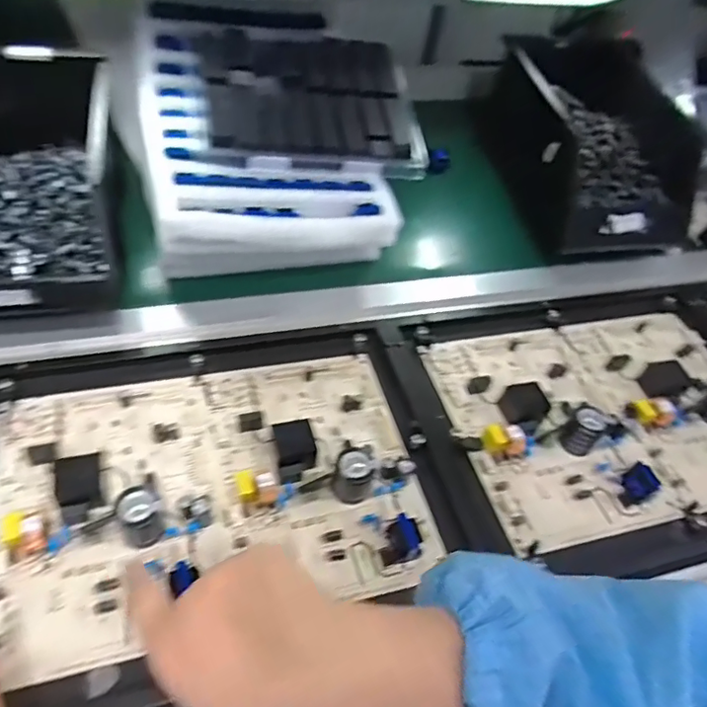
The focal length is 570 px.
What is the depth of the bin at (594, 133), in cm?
65.6
